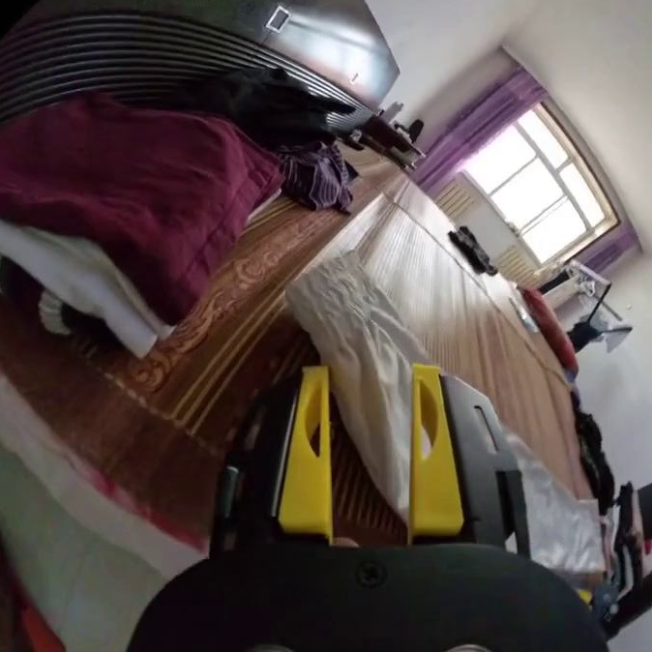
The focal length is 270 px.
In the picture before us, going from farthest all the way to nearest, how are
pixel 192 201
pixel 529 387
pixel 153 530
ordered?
1. pixel 529 387
2. pixel 192 201
3. pixel 153 530

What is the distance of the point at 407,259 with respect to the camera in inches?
40.34

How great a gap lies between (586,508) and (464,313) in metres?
1.22

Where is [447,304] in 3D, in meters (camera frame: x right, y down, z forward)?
(0.476, -0.097, 1.013)

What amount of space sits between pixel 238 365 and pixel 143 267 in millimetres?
186

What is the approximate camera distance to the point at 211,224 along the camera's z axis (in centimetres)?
32.4

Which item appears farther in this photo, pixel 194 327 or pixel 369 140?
pixel 369 140

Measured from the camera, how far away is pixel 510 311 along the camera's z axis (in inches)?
70.44

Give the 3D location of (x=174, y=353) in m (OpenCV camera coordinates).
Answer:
(-0.201, 0.030, 0.334)

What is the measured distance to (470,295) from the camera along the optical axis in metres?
1.29

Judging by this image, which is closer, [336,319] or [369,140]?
[336,319]

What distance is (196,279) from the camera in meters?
0.30

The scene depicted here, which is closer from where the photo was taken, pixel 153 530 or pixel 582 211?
pixel 153 530

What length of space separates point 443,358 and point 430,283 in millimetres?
393

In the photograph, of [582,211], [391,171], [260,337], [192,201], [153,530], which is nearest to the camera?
[153,530]

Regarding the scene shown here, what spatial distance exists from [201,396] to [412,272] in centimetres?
86.2

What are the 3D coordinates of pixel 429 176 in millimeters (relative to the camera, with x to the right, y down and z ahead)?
(1919, -3037, 4793)

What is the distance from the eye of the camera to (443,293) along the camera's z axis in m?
1.06

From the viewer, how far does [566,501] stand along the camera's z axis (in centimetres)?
67.5

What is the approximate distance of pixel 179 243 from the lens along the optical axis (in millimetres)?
274

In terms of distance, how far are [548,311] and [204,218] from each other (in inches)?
114.61

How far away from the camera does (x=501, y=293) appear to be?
74.61 inches

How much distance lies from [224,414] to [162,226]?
0.750ft
